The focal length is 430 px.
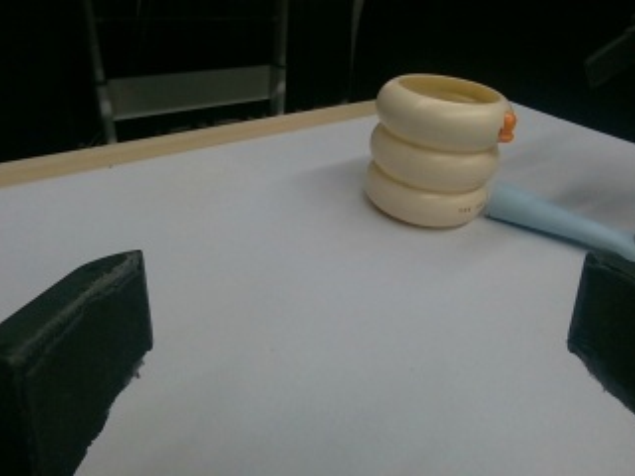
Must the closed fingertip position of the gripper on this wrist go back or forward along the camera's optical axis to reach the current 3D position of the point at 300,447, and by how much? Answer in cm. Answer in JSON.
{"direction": "forward", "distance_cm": 7.0}

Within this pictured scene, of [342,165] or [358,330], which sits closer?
[358,330]

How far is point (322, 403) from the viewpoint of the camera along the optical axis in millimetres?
201

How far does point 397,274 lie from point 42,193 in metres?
0.27

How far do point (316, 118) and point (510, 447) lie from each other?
46.0 cm

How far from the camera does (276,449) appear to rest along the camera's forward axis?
0.593 ft

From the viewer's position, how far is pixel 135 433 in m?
0.18

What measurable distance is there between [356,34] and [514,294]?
1.75m

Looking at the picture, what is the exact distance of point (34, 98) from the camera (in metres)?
1.22

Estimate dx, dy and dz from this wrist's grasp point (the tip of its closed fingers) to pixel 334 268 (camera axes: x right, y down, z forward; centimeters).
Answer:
(0.0, 1.4, 17.4)

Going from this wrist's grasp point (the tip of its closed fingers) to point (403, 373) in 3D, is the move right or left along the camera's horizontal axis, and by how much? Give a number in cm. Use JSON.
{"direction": "right", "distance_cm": 3.3}

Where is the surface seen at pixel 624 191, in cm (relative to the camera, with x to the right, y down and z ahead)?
(31.6, -4.8, 43.8)

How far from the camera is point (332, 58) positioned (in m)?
2.06

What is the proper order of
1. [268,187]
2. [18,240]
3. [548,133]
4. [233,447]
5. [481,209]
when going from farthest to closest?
1. [548,133]
2. [268,187]
3. [481,209]
4. [18,240]
5. [233,447]

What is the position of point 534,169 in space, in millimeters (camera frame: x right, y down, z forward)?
(236, -74, 462)

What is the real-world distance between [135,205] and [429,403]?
25.1 centimetres

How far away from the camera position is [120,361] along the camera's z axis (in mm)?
72

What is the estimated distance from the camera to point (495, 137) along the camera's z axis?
299 mm

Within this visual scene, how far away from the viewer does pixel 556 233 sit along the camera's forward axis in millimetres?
339

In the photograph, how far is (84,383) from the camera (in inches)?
2.48

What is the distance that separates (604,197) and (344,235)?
0.935 ft

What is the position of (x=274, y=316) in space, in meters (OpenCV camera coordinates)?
(-0.024, 0.045, 0.245)

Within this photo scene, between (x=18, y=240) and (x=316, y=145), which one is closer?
(x=18, y=240)

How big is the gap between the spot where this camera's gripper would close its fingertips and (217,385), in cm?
12.6

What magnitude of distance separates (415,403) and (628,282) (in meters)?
0.15

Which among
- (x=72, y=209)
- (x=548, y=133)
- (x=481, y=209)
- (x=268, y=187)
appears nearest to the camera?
(x=72, y=209)

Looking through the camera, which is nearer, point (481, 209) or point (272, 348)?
point (272, 348)
